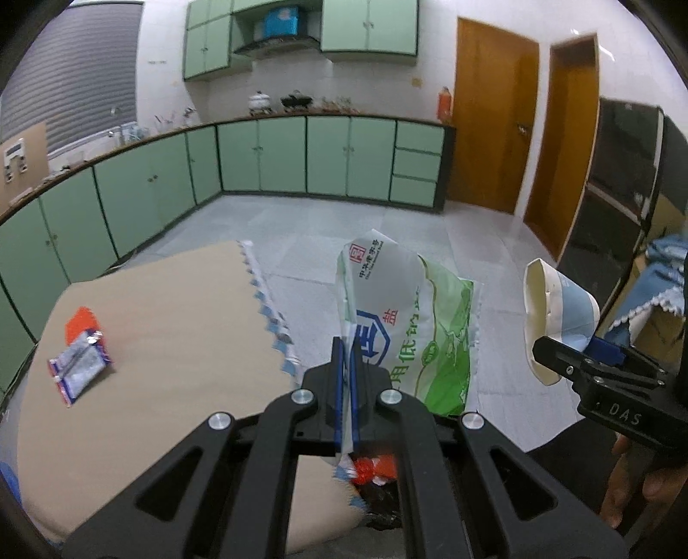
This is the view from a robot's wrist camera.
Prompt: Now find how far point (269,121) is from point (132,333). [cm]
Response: approximately 217.1 centimeters

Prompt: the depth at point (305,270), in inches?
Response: approximately 53.3 inches

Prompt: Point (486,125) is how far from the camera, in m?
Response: approximately 1.972 meters

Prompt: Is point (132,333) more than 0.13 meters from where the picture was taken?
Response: yes

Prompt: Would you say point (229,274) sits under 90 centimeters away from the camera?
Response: yes

